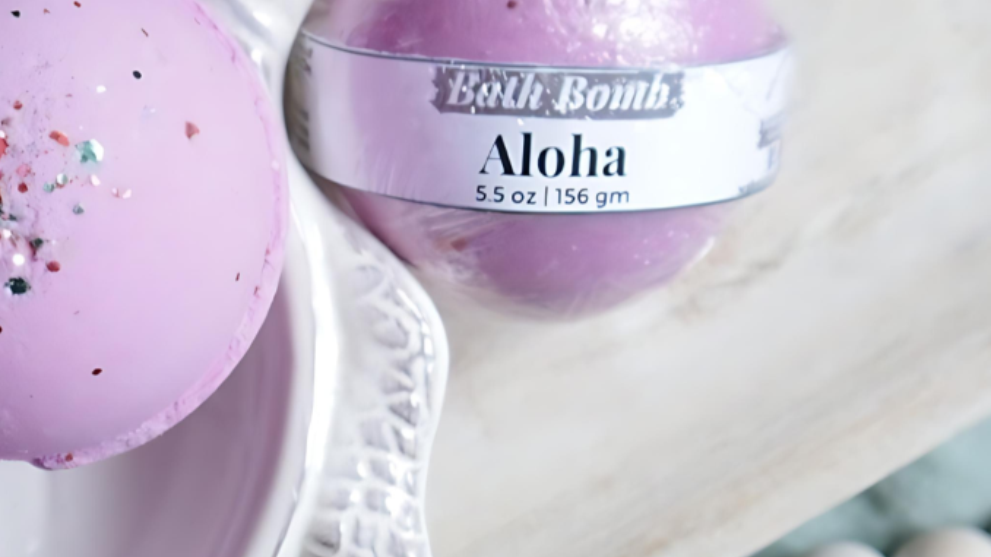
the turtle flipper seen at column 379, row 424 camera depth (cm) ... 34.3
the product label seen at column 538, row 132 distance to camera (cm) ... 34.4
